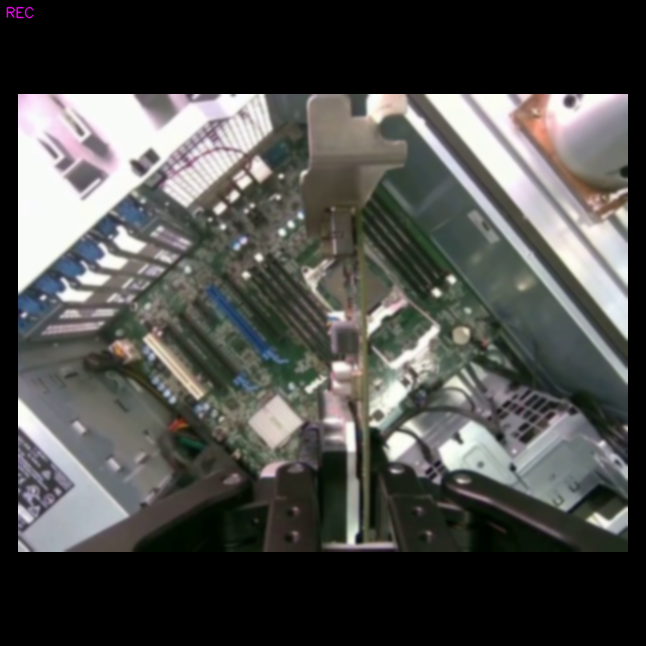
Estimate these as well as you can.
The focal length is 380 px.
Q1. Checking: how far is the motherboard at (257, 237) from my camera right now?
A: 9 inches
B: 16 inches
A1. B

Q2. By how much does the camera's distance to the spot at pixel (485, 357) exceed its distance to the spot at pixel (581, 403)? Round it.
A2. 3 inches

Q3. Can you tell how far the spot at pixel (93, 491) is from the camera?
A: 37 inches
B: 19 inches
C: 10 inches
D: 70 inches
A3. C

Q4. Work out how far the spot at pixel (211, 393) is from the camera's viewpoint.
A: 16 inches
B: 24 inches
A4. A

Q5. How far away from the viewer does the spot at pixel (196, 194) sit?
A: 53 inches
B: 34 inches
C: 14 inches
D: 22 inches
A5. C

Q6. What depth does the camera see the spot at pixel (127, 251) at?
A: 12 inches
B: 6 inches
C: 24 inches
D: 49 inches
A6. A

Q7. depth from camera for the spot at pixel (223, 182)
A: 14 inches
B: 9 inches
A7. A

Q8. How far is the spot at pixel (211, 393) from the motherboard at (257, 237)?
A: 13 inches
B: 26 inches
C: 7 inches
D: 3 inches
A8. C

